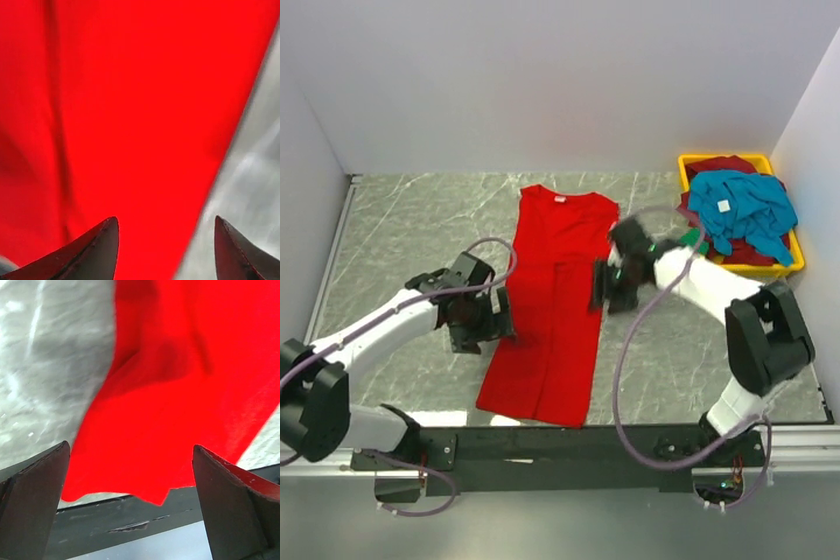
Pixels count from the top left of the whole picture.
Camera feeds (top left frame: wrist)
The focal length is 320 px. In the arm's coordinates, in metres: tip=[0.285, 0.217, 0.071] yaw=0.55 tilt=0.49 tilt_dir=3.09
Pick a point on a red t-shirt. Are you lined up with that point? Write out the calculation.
Red t-shirt: at (130, 99)
Where the gripper would land: (207, 166)
Error right in the picture ≈ -0.049 m
Error up in the picture ≈ 0.037 m
Picture right, in the arm's axes = (cos(yaw), sin(yaw)) = (cos(0.55), sin(0.55)) = (0.853, 0.523)
Picture up, in the arm's axes = (-sin(yaw), cos(yaw)) = (-0.523, 0.853)
Move = error right × picture right + error up × picture up = -0.049 × (0.853, 0.523) + 0.037 × (-0.523, 0.853) = (-0.061, 0.006) m
Target = tip + move = (0.285, 0.217) + (-0.061, 0.006) = (0.224, 0.223) m
Length of the move = √((-0.061)² + 0.006²) = 0.061 m
Lined up (within 0.02 m)? 0.061 ≥ 0.02, so no
